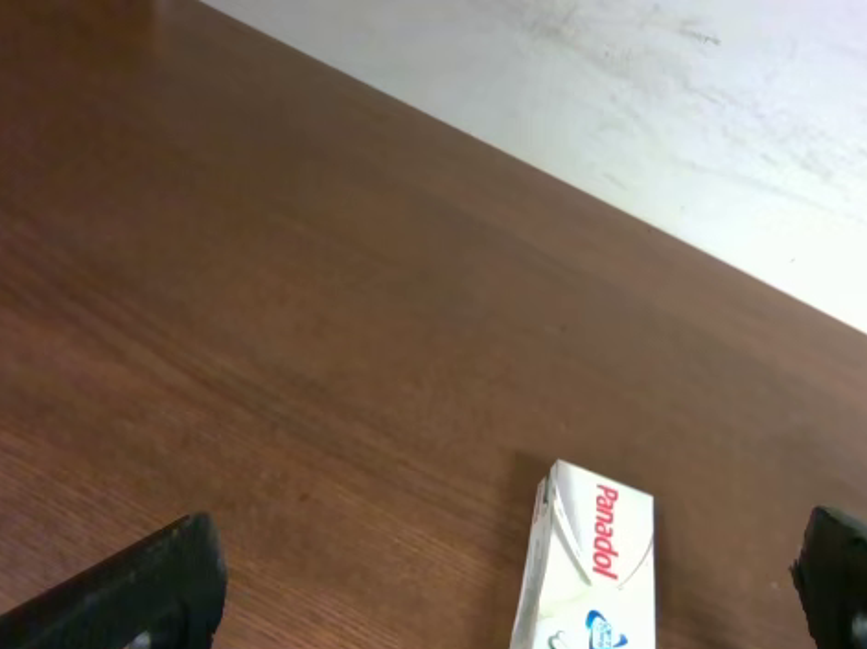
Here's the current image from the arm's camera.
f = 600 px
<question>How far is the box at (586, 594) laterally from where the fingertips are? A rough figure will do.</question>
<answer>right: 28 millimeters</answer>
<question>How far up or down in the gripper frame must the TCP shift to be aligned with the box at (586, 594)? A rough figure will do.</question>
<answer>down: 123 millimeters</answer>
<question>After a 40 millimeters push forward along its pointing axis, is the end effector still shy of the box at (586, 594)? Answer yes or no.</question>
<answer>yes</answer>
